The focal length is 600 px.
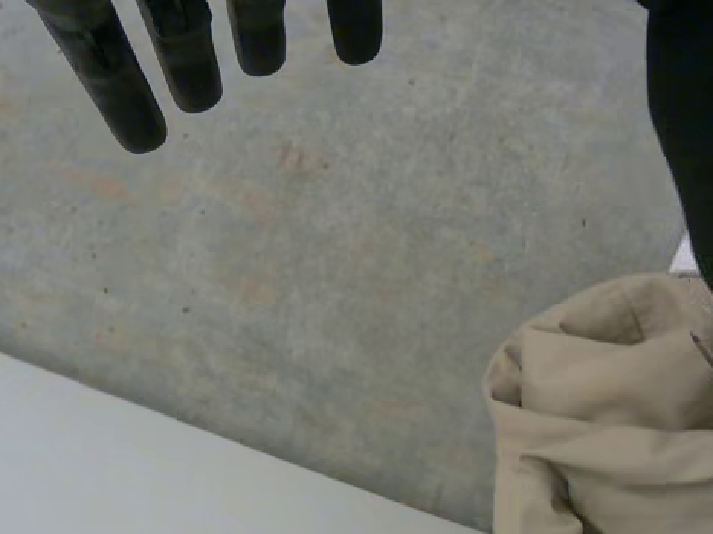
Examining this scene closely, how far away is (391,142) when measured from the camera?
62.4cm

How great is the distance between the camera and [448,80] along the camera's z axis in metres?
0.61

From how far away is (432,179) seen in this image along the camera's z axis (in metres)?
0.62

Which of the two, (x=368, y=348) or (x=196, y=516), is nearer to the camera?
(x=196, y=516)

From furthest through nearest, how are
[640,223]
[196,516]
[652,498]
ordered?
[640,223] > [196,516] > [652,498]

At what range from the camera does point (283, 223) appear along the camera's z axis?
64.3 centimetres

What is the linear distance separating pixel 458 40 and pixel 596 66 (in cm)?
14.1

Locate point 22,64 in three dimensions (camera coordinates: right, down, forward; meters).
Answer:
(-0.352, -0.213, 0.643)

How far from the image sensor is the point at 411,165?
0.62 metres

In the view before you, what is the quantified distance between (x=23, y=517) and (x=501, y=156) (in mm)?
534

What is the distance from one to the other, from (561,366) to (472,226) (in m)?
0.23

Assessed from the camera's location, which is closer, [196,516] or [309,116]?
[196,516]

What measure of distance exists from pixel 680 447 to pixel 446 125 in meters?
0.39

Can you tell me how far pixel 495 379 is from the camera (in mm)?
486

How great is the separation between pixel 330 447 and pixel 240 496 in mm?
127

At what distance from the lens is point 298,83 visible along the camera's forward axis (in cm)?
62.4

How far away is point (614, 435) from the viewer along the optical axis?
1.194ft

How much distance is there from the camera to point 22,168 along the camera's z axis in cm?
65.7

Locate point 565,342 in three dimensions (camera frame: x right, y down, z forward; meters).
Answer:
(0.161, 0.058, 0.454)

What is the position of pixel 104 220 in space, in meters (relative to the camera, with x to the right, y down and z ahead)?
(-0.273, -0.050, 0.657)

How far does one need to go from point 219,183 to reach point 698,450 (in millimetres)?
501

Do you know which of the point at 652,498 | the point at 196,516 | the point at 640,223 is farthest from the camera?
the point at 640,223
